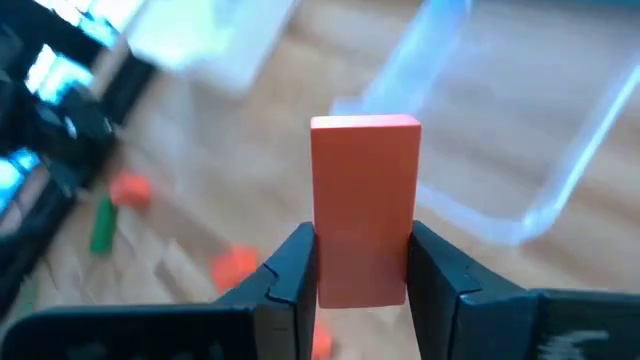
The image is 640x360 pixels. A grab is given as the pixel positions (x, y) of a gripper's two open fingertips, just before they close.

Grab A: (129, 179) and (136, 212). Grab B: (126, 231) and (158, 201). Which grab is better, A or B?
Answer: A

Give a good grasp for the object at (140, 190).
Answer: [[137, 166], [140, 218]]

